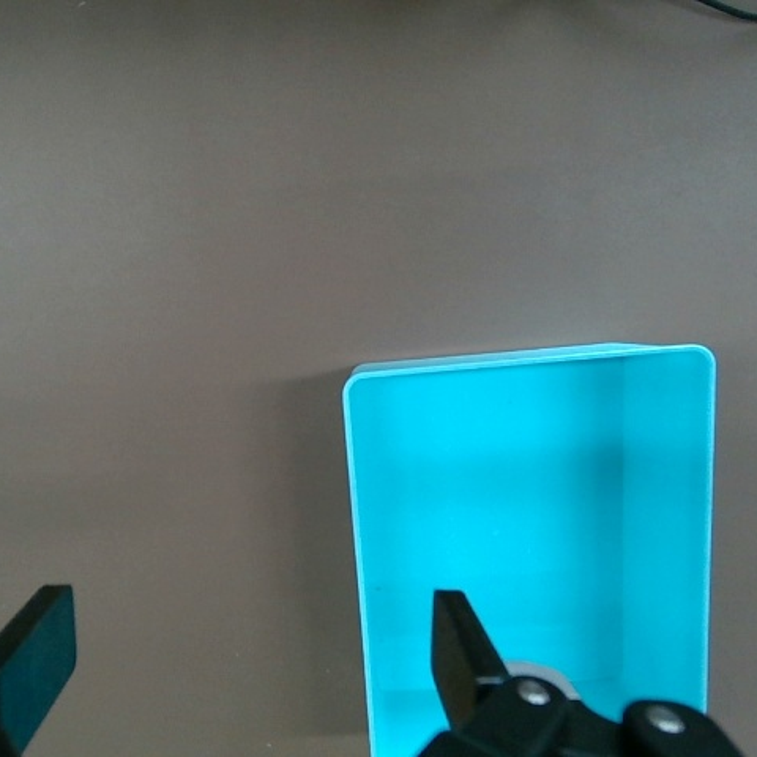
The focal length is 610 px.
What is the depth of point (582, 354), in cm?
43.3
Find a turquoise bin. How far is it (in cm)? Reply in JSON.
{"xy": [535, 481], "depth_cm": 50.6}
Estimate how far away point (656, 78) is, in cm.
45.0
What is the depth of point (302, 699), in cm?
55.0
